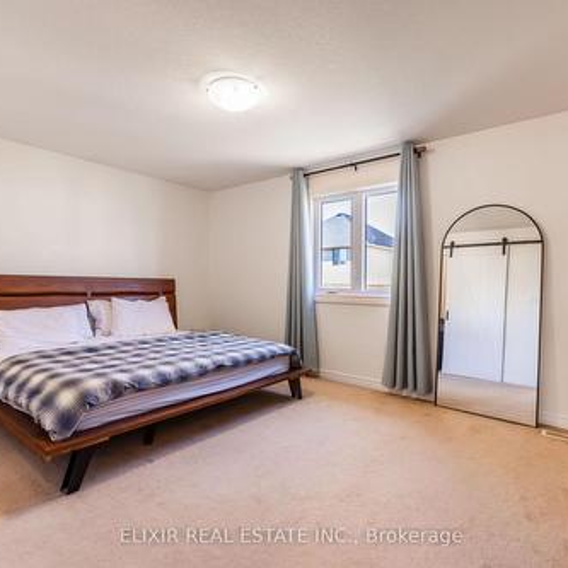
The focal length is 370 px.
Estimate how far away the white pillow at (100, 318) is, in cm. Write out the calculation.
Opposite edges: (98, 299), (102, 337)
Actual size ~ 38.7 cm
Size in pixels = sqrt((102 - 98)**2 + (337 - 299)**2) = 38 px
Distance from the camera = focal length * actual size / size in pixels = 370 * 38.7 / 38 = 376.8 cm
